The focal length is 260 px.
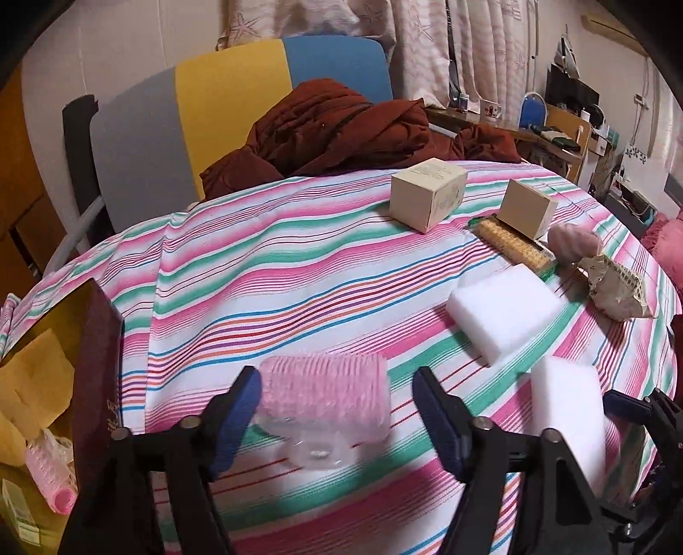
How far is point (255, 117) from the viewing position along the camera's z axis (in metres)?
0.659

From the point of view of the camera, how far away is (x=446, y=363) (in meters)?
0.155

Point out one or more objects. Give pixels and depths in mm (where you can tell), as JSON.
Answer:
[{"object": "open box", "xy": [102, 356]}, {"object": "striped tablecloth", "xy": [278, 278], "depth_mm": 207}]

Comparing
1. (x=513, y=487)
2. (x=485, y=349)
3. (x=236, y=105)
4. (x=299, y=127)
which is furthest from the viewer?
(x=236, y=105)

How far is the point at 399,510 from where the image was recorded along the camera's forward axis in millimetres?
96

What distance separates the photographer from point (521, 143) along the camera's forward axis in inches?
34.75

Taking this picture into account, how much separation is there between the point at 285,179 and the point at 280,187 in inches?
1.38

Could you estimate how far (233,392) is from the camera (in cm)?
9.2

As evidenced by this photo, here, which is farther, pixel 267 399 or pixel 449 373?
pixel 449 373

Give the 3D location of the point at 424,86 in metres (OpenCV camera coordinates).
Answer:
(0.366, -0.876, 0.777)

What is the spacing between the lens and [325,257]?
0.751ft

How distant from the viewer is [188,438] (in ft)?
0.210

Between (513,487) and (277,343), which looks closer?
(513,487)

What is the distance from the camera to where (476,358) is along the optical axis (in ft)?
0.509

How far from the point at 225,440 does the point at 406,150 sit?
41.0cm

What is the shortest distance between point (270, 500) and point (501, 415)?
0.141 metres

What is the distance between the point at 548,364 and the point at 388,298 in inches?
5.05

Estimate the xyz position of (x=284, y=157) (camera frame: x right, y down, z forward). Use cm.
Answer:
(-8.2, -22.7, 37.6)
